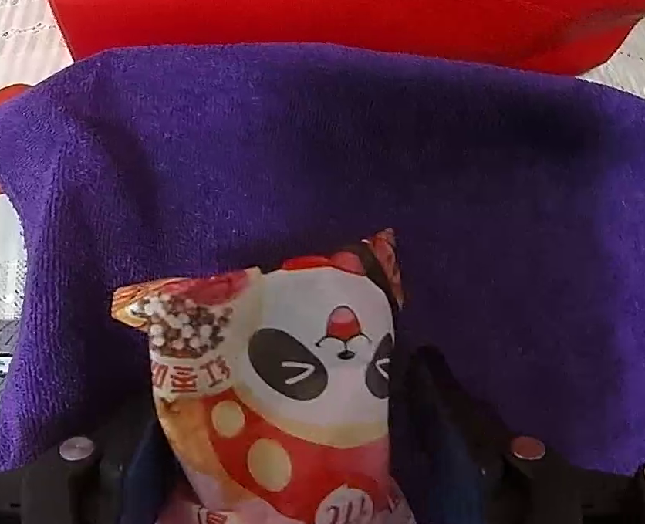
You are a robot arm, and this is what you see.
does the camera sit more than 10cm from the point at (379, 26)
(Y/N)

Y

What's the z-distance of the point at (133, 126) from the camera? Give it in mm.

116mm

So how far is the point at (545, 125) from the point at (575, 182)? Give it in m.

0.028m

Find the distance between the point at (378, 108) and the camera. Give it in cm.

13.2cm

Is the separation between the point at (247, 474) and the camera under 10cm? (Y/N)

Y

